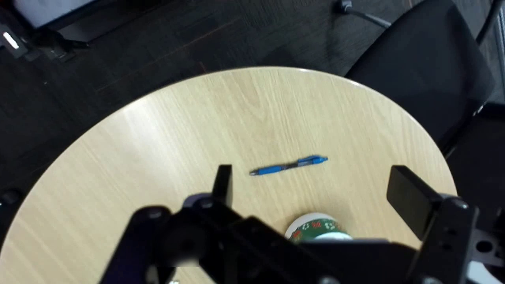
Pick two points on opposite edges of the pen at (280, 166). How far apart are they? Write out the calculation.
Actual size ≈ 14.0 cm
Endpoints: (249, 173), (326, 157)
Size in pixels = √((326 - 249)² + (173 - 157)²) = 79 px
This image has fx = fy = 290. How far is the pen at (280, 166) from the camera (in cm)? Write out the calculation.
Depth = focal length × actual size / size in pixels = 290 × 14.0 / 79 = 51.4 cm
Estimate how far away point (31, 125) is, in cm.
106.6
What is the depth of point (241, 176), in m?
0.501
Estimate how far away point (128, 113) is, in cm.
42.4
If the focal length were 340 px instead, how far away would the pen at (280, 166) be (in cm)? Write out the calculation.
Depth = focal length × actual size / size in pixels = 340 × 14.0 / 79 = 60.3 cm
